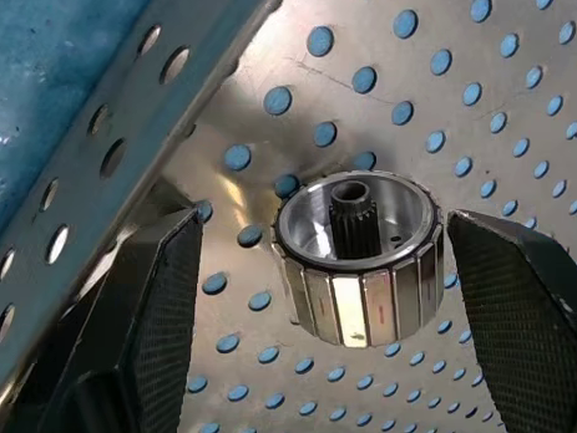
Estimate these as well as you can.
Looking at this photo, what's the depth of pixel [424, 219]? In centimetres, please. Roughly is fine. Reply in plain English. The scene depth at pixel [424, 219] is 10cm.
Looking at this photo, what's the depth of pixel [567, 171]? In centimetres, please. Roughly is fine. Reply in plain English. The scene depth at pixel [567, 171] is 18cm.
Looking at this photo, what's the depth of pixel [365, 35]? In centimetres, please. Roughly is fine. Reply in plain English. The scene depth at pixel [365, 35] is 11cm.
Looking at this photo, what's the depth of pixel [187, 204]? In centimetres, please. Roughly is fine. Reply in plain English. The scene depth at pixel [187, 204] is 11cm.
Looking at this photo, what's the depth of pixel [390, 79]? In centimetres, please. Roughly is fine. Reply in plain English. The scene depth at pixel [390, 79] is 12cm.
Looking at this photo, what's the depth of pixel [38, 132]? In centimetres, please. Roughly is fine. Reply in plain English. The scene depth at pixel [38, 132] is 10cm.
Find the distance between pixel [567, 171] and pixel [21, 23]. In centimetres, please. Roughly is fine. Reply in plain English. Pixel [567, 171] and pixel [21, 23] are 17cm apart.
